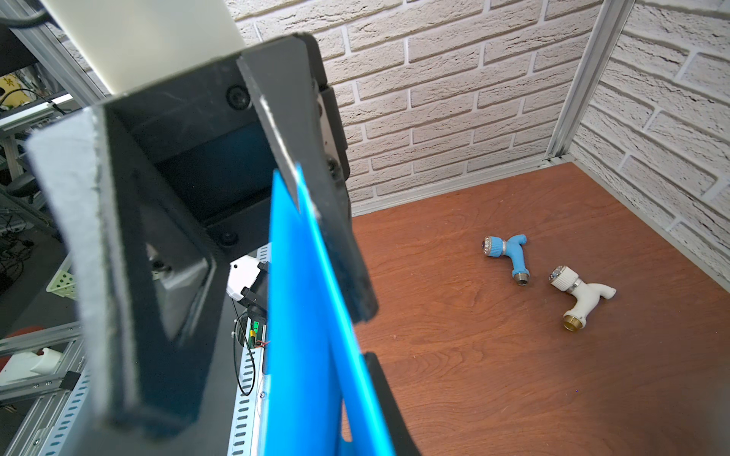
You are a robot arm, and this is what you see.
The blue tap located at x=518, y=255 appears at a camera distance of 0.496m.
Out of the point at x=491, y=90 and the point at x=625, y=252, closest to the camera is the point at x=625, y=252.
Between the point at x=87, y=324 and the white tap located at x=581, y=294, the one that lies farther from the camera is the white tap located at x=581, y=294.
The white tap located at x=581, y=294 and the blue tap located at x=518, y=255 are 0.107m apart.
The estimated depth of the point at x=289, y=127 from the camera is 0.068m.
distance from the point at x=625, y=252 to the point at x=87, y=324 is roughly 0.707m
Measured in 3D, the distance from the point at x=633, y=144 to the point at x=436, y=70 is 0.431m.
